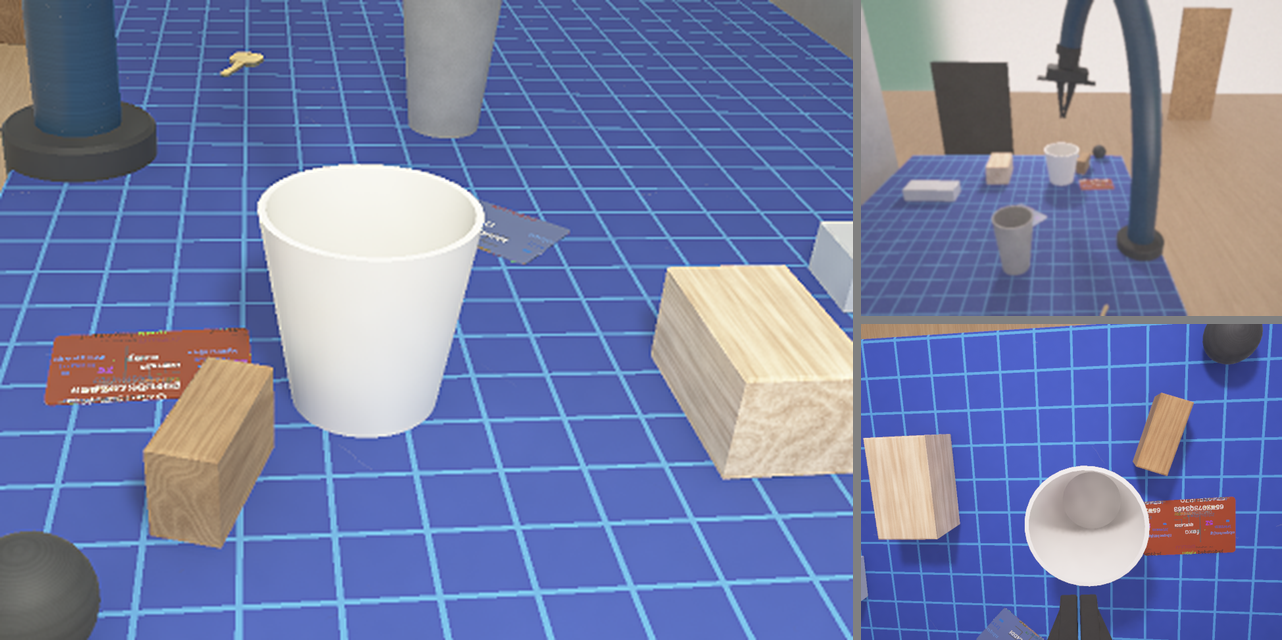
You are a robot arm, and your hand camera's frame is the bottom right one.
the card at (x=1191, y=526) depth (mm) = 308
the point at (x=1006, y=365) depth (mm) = 302
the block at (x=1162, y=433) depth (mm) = 259
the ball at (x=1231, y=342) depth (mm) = 242
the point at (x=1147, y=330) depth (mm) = 284
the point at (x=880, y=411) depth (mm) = 323
